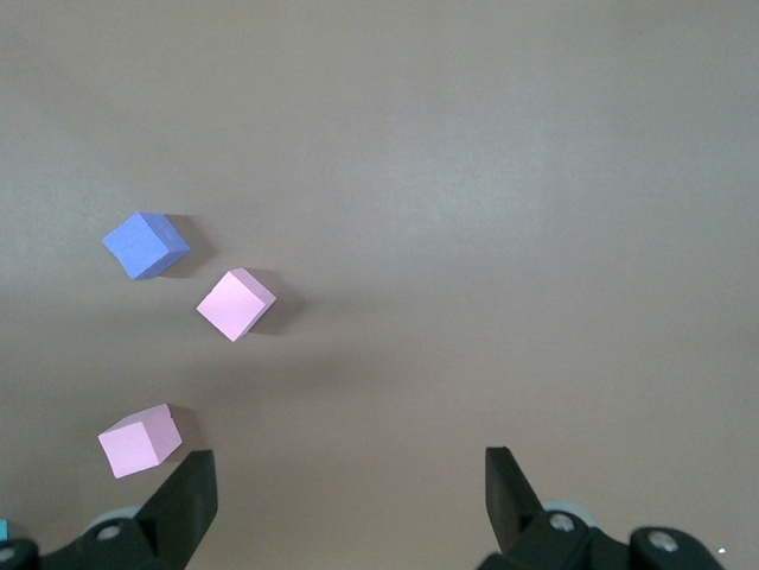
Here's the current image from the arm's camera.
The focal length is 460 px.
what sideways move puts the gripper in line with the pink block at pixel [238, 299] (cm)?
Left 15.3 cm
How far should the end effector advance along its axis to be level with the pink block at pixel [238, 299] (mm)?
376 mm
